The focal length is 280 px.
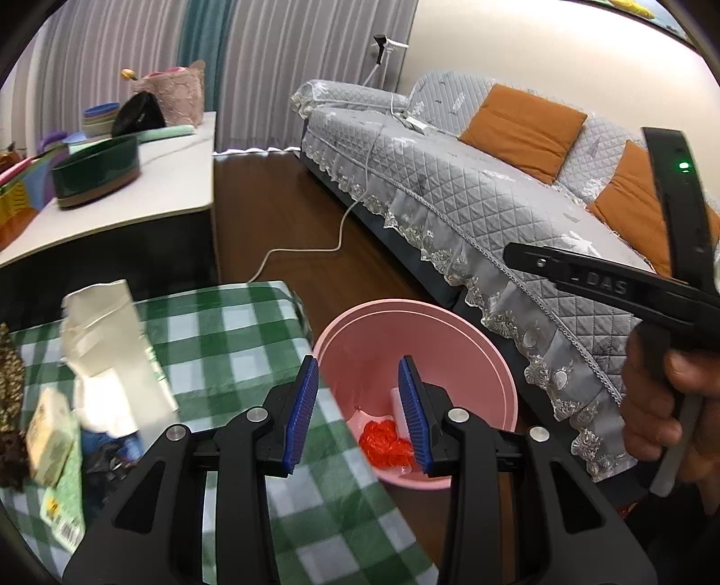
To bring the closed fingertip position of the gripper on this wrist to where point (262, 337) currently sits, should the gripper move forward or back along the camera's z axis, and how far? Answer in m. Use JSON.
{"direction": "forward", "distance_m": 0.113}

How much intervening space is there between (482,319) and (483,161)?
50.7 cm

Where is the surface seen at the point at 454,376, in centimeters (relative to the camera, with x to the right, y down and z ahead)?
(14.2, 12.6, 38.8)

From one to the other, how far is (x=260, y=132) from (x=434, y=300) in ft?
6.047

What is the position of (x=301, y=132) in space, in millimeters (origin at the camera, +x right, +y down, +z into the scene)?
(-466, -1273, 1887)

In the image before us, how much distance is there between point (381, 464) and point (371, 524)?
30.0 centimetres

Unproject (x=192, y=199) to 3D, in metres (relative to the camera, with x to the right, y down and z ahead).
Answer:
(-0.164, -0.093, 0.225)

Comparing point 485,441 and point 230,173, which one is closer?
point 485,441

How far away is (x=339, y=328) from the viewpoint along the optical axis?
1.085ft

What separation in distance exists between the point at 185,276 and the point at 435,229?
582 mm

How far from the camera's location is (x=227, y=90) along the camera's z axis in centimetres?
139.1

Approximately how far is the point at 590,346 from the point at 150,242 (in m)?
0.646

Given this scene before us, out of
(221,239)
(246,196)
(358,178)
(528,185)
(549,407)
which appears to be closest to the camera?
(549,407)

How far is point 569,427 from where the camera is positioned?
16.38 inches

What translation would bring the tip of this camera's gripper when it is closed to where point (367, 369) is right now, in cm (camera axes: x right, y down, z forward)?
(1.2, 8.4, 29.4)

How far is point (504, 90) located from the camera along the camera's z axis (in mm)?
893

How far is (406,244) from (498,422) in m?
0.610

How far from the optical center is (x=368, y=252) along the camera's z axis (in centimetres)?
96.6

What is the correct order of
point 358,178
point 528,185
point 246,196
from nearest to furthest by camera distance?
point 528,185 < point 358,178 < point 246,196

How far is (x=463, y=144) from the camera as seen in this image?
1.014 meters

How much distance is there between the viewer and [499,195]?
500 millimetres

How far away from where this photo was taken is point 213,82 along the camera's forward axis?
1.247 meters

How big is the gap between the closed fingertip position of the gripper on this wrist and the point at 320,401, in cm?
9.8

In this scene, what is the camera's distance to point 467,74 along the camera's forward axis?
1.112m

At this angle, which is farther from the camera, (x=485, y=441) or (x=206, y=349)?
(x=206, y=349)

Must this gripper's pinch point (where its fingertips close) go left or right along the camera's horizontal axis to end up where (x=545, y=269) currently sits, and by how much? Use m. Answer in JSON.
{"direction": "right", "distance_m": 0.113}

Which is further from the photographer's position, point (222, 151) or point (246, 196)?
point (222, 151)
